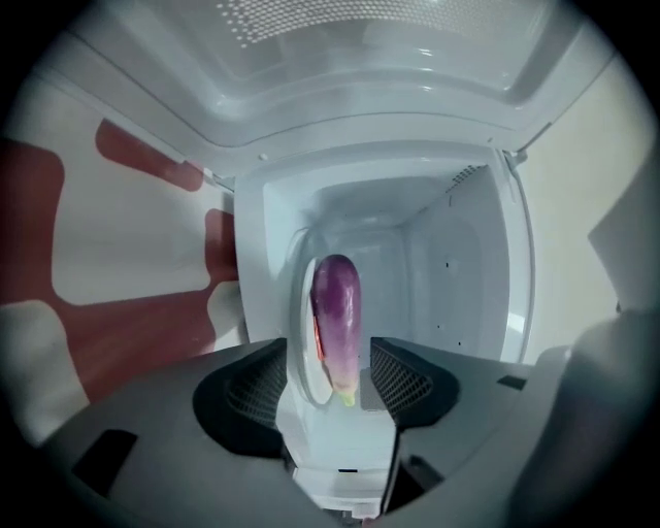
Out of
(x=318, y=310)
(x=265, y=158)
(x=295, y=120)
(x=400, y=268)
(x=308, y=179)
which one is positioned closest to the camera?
(x=295, y=120)

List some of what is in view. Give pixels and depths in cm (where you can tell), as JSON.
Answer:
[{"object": "purple eggplant", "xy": [337, 321], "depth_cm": 13.1}, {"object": "glass turntable", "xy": [306, 310]}, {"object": "white microwave", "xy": [454, 269]}]

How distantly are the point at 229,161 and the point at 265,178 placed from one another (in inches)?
1.11

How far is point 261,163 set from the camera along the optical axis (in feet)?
0.298

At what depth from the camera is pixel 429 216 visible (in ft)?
0.675

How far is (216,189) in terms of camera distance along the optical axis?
4.20 inches

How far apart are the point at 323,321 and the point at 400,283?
248 millimetres

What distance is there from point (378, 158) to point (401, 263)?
0.895 ft

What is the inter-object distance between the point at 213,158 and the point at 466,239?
0.779 ft

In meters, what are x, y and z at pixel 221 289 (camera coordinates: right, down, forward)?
(-0.085, 0.021, 0.106)

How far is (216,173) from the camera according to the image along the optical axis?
9.1cm

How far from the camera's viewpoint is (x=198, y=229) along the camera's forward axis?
91 mm

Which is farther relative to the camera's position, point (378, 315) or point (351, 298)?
point (378, 315)

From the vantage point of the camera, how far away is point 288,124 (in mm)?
67

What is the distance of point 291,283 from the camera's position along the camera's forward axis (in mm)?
135

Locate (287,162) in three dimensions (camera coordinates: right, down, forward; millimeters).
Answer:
(-29, -68, 93)

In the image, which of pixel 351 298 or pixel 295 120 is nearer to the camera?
pixel 295 120

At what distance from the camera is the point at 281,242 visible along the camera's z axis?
0.123m
